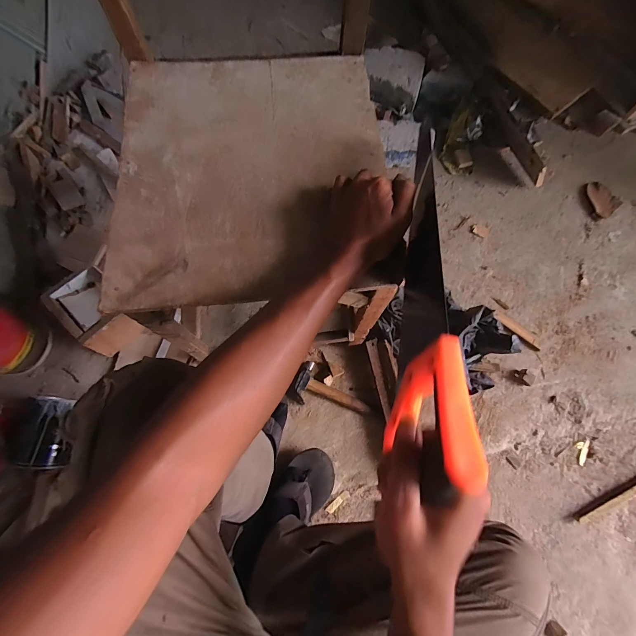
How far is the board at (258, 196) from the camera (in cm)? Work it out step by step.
Opposite edges: (119, 172), (383, 172)
Real size ≈ 34.2 cm
Apparent size = 383 − 119 = 264 px
Focal length ≈ 320 px
Distance = focal length × real size / apparent size = 320 × 34.2 / 264 = 41.5 cm
